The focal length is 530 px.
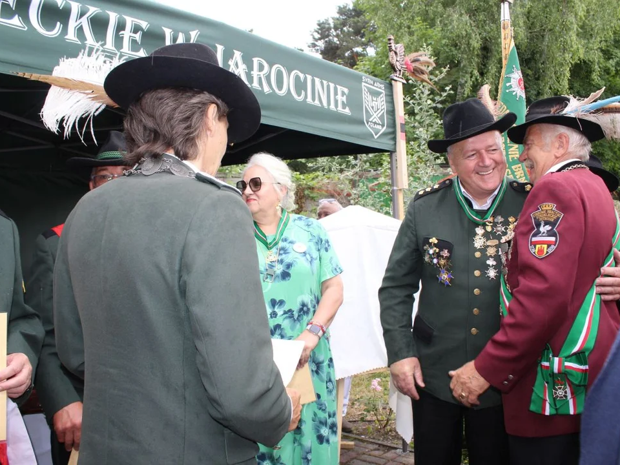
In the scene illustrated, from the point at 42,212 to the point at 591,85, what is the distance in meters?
21.2

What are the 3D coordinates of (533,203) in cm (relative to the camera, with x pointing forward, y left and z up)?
(203, -85, 11)

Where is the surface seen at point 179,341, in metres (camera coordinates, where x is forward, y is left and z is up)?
(1.30, 0.32, -0.26)

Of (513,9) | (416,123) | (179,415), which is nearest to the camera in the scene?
(179,415)

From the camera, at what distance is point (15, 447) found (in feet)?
6.11

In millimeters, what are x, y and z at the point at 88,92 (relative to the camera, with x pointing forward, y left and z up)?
(2231, 926, 587)

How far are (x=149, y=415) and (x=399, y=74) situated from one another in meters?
4.17

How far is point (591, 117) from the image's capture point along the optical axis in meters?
2.17

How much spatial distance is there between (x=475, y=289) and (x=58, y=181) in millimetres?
4591

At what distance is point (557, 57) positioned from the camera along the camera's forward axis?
17730mm

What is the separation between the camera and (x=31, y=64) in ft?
8.13

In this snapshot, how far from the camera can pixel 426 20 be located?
19568mm

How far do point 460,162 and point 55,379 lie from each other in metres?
2.08

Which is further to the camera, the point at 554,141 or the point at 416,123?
the point at 416,123

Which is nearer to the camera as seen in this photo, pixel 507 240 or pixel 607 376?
pixel 607 376

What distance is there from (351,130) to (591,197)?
248 centimetres

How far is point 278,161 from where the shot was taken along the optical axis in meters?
3.06

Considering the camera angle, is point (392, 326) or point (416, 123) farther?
point (416, 123)

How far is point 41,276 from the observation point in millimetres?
2630

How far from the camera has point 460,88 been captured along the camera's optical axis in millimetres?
18003

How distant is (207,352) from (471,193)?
1.80 meters

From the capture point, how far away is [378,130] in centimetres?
459

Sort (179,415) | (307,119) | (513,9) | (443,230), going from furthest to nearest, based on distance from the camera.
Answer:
(513,9), (307,119), (443,230), (179,415)
